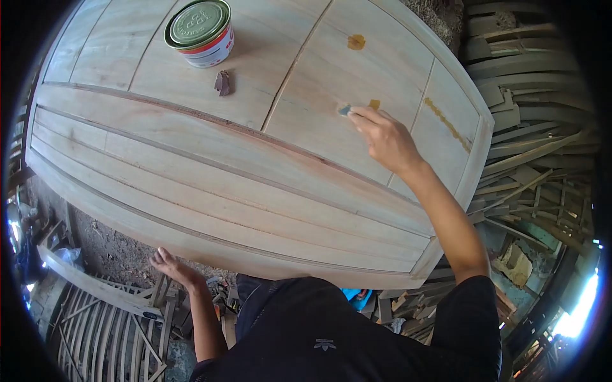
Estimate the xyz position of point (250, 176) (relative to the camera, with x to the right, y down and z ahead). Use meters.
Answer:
(-0.119, -0.042, 0.384)

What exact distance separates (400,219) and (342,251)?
7.92 inches

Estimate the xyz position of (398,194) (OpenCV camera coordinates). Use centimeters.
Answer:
(25.0, -0.7, 50.6)

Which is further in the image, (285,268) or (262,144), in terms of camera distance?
(285,268)

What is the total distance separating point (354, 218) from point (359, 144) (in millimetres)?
185

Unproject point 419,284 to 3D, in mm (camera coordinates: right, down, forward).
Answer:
(499, 396, 722)

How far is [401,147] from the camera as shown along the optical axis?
295mm

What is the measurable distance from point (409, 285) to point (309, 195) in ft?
2.072

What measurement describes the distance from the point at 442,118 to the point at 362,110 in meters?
0.335

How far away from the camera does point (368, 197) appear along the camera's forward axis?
478 millimetres

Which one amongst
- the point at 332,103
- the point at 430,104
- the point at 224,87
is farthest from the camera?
the point at 430,104

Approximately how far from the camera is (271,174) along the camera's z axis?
0.392 meters

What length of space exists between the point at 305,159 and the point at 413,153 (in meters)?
0.213

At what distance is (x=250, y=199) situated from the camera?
402mm

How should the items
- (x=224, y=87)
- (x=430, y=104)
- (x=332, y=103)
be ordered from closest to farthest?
1. (x=224, y=87)
2. (x=332, y=103)
3. (x=430, y=104)

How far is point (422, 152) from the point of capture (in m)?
0.472

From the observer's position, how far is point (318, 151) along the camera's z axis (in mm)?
404

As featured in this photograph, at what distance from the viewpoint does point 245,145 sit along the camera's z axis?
357 millimetres

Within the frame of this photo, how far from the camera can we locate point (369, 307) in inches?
71.83

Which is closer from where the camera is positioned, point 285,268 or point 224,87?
point 224,87

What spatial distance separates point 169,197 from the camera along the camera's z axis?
34.8 cm

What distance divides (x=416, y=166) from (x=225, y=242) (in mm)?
431

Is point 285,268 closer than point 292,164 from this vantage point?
No
